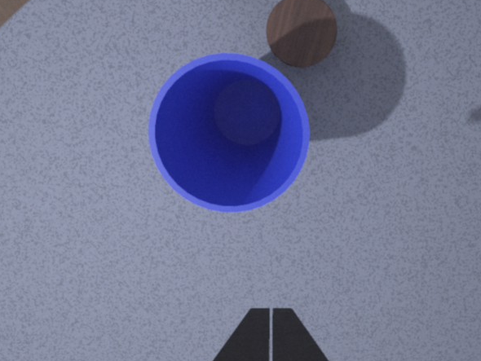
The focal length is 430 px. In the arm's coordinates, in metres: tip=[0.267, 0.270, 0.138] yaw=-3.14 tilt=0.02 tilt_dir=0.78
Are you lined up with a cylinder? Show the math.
Cylinder: pixel (301, 30)
Spot straight below the gripper: (276, 167)
Offset right in the image ≈ 0.015 m
Offset up in the image ≈ 0.095 m
Image right, in the arm's axes = (cos(yaw), sin(yaw)) = (cos(-3.14), sin(-3.14)) = (-1.000, -0.002)
Image up, in the arm's axes = (-sin(yaw), cos(yaw)) = (0.002, -1.000)
Move = offset right × image right + offset up × image up = 0.015 × (-1.000, -0.002) + 0.095 × (0.002, -1.000) = (-0.015, -0.095) m
Goal = tip + move = (0.267, 0.270) + (-0.015, -0.095) = (0.252, 0.175) m
Length of the move = √((-0.015)² + (-0.095)²) = 0.096 m
Lined up (within 0.02 m)? 0.096 ≥ 0.02, so no
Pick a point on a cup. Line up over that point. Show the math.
Cup: pixel (228, 132)
Spot straight below the gripper: (276, 167)
Offset right in the image ≈ -0.034 m
Offset up in the image ≈ 0.026 m
Image right, in the arm's axes = (cos(yaw), sin(yaw)) = (cos(-3.14), sin(-3.14)) = (-1.000, -0.002)
Image up, in the arm's axes = (-sin(yaw), cos(yaw)) = (0.002, -1.000)
Move = offset right × image right + offset up × image up = -0.034 × (-1.000, -0.002) + 0.026 × (0.002, -1.000) = (0.034, -0.026) m
Goal = tip + move = (0.267, 0.270) + (0.034, -0.026) = (0.301, 0.244) m
Length of the move = √(0.034² + (-0.026)²) = 0.043 m
Lined up before the move (within 0.02 m)? 0.043 ≥ 0.02, so no
